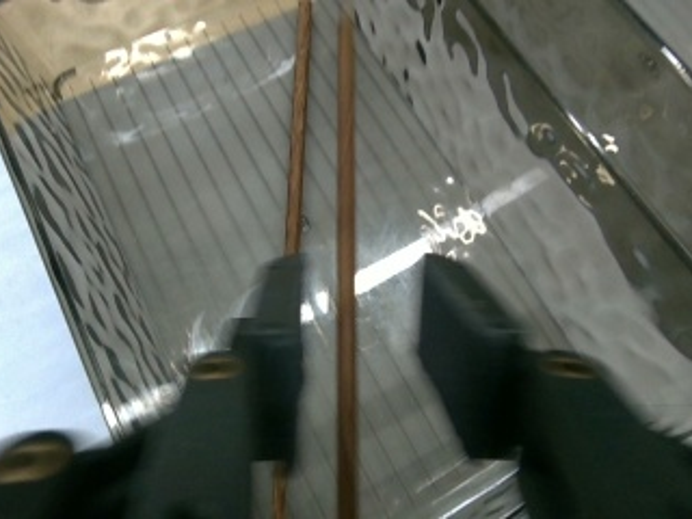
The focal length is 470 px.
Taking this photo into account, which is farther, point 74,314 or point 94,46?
point 94,46

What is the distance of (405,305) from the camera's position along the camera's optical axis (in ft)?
0.650

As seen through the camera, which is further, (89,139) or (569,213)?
(89,139)

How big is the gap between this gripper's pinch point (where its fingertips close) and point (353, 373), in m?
0.085

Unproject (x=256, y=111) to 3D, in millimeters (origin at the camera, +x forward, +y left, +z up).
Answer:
(222, 43, 71)

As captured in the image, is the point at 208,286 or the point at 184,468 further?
the point at 208,286

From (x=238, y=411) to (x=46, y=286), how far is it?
175mm

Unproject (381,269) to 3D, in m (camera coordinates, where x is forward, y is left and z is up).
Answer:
(0.202, -0.015, -0.004)

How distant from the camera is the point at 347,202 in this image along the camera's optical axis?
21.0cm

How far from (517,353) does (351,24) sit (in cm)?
21.2

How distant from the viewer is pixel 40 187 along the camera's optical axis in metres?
0.138

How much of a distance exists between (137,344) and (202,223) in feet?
0.211

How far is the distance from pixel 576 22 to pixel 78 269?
0.190 metres

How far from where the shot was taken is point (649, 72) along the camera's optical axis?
0.158 metres

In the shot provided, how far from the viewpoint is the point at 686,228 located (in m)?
0.174

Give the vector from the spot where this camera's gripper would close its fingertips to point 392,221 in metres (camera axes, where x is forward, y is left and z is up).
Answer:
(0.096, -0.015, 0.023)

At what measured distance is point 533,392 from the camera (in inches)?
2.72

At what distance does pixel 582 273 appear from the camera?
170 mm

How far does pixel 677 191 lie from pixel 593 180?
4.6 cm

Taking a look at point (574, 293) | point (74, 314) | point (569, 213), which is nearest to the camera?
point (74, 314)

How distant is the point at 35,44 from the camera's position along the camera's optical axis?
0.203 m

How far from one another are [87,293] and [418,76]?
0.161m

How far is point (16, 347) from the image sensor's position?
184mm

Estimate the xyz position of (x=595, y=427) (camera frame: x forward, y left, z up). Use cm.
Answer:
(6.0, -3.1, -2.1)

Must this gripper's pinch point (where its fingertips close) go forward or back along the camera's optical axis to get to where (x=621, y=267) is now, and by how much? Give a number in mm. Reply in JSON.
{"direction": "forward", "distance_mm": 39}

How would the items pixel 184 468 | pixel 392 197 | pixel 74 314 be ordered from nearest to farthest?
pixel 184 468 → pixel 74 314 → pixel 392 197

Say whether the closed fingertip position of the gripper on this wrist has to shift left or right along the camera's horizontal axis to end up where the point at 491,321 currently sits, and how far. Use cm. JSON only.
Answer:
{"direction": "right", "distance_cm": 2.0}
